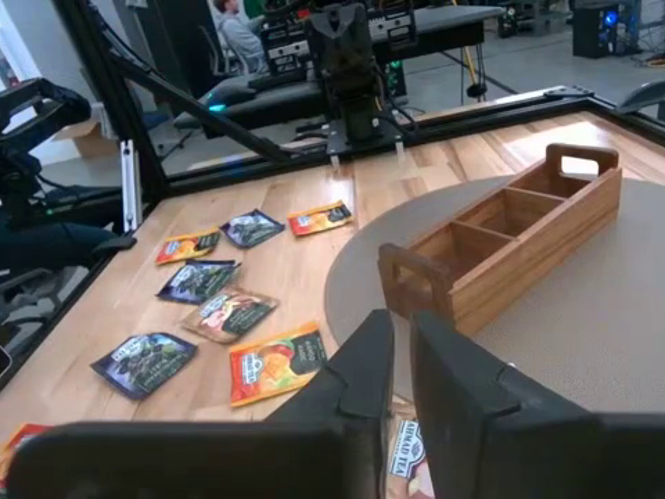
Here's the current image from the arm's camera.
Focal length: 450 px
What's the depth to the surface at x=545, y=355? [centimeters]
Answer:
Around 29.8 cm.
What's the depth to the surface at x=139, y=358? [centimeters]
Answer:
Around 40.1 cm.
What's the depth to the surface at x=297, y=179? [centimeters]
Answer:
Around 72.0 cm.
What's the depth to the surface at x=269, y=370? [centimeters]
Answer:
Around 34.8 cm.
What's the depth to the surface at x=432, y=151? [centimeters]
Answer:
Around 69.6 cm.
